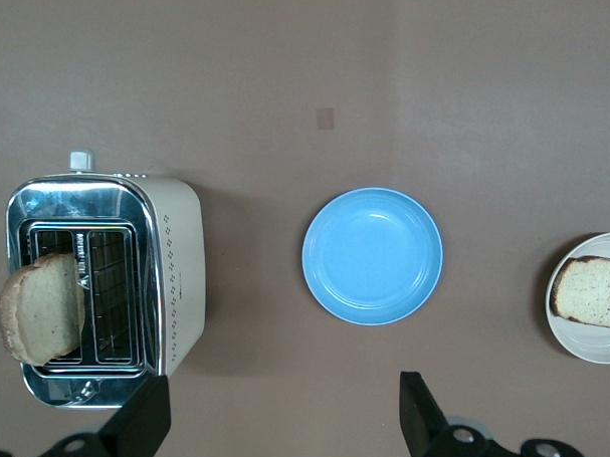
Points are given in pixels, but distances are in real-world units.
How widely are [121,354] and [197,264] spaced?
145mm

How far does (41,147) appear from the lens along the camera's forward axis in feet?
1.835

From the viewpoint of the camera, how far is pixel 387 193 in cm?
54.3

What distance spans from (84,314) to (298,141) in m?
0.341

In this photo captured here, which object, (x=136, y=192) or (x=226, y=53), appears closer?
(x=136, y=192)

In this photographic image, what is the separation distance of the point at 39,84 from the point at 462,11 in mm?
594

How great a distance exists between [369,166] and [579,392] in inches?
18.97

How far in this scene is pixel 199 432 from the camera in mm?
608

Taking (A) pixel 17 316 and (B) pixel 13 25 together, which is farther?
(B) pixel 13 25

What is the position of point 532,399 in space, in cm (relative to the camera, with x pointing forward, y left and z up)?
(59.2, -35.5, -26.7)

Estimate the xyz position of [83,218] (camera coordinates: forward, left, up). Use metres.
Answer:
(0.385, 0.217, 0.010)

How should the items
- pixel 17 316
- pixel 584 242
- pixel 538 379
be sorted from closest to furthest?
pixel 17 316 < pixel 584 242 < pixel 538 379

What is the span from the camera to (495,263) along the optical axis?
569 millimetres

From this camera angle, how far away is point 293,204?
1.849 ft

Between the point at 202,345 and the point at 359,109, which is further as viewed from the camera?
the point at 202,345

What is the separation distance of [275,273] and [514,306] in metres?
0.362

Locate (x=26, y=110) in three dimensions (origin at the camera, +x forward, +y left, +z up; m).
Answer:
(0.554, 0.392, 0.166)

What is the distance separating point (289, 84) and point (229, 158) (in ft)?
0.435

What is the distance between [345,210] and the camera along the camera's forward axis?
21.71 inches

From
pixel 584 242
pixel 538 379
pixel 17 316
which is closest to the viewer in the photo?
pixel 17 316

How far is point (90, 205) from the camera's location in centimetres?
38.3

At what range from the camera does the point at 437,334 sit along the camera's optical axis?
0.583 meters

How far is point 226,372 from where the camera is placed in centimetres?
59.5
